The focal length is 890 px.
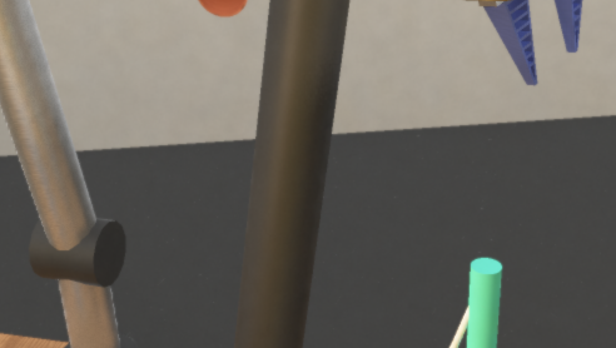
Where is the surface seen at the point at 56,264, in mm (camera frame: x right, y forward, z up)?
(-244, 854, -89)

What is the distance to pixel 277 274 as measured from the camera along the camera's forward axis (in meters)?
0.678

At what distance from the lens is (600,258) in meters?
2.466

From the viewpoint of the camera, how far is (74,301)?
0.880m

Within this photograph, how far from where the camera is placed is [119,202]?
9.333 ft

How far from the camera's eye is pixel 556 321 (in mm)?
2227

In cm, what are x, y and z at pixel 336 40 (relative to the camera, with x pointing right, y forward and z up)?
(1.9, 62.0, 9.2)

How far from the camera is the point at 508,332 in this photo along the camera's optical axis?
219.2 cm

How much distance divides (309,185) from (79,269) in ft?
0.998

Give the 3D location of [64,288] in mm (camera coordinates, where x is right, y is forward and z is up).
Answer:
(-244, 878, -115)

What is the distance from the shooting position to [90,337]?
900 millimetres

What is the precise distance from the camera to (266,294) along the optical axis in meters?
0.686

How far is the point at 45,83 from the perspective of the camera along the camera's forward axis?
0.751 metres
